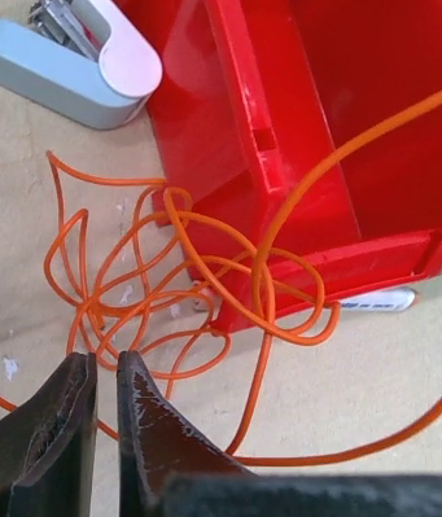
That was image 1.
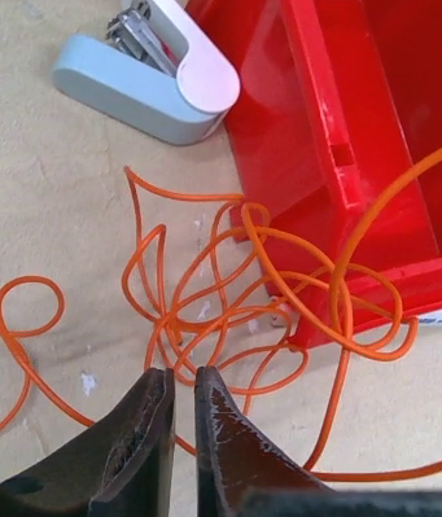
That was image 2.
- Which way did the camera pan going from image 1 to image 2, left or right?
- Left.
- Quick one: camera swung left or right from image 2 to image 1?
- Right.
